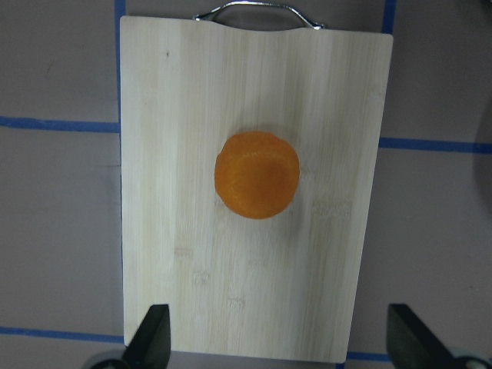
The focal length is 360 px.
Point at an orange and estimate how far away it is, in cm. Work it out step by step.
Position in the image: (257, 164)
Edges: (250, 218), (263, 131)
Apparent span = √((263 − 250)² + (218 − 131)²) = 88 px
Actual span ≈ 6.8 cm
Depth = focal length × actual span ÷ apparent span = 360 × 6.8 ÷ 88 = 27.8 cm
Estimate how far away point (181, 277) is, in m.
0.321
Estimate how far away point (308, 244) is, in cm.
31.2
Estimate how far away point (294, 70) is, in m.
0.280
